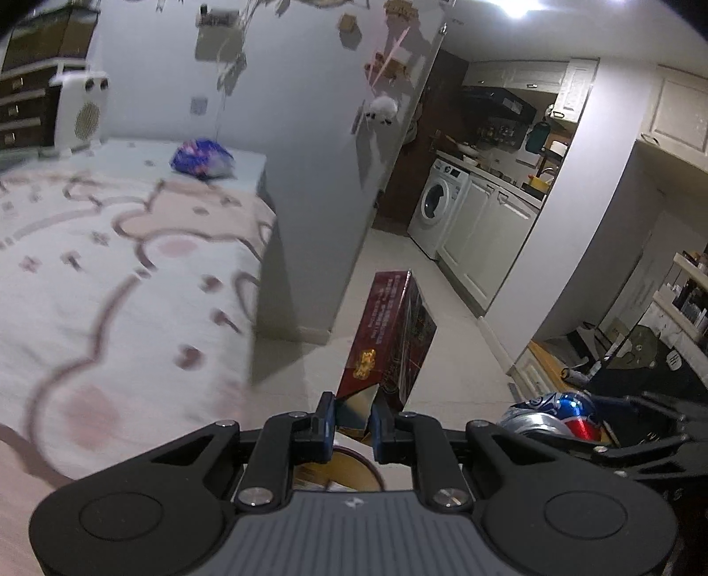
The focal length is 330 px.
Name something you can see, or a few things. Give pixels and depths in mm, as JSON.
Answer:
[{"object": "red box", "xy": [389, 337], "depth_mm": 138}, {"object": "pale tiled floor", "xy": [442, 355], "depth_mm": 1696}, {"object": "bed", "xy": [110, 266], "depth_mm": 271}]

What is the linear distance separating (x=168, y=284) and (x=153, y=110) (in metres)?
0.933

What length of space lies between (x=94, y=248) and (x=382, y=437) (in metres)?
0.376

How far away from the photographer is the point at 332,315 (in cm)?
139.8

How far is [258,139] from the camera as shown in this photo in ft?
2.983

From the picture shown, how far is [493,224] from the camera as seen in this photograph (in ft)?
6.719

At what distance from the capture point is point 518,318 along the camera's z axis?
173.9 centimetres

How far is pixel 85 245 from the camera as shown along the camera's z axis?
0.925 ft

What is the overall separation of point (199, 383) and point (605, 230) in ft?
5.775

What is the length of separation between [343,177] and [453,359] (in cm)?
110.1

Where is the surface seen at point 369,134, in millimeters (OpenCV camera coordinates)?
(50, -619, 963)

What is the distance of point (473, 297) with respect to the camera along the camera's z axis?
2.203m

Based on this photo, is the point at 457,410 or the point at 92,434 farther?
the point at 457,410

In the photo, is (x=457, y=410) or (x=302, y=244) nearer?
(x=302, y=244)

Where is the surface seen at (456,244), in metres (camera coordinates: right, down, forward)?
(0.798, -0.614, 2.459)

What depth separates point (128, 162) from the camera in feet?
1.859

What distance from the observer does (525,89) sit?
68.69 inches

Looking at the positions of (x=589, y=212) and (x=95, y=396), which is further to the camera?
(x=589, y=212)
